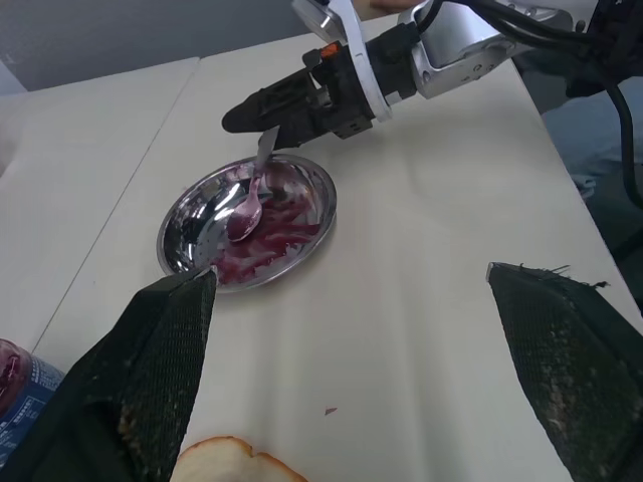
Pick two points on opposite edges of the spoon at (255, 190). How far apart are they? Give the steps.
True span ≈ 9.4 cm
Endpoints: (235, 241), (280, 128)
Span in pixels = √((280 − 235)² + (241 − 128)²) = 122 px
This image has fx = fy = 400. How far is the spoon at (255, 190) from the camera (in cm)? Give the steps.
Depth = focal length × true span / span in pixels = 400 × 9.4 / 122 = 30.8 cm
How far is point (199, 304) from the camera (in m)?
0.090
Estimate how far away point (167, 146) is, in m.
0.437
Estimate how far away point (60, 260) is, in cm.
34.6
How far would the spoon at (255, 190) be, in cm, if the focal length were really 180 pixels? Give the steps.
Depth = focal length × true span / span in pixels = 180 × 9.4 / 122 = 13.9 cm
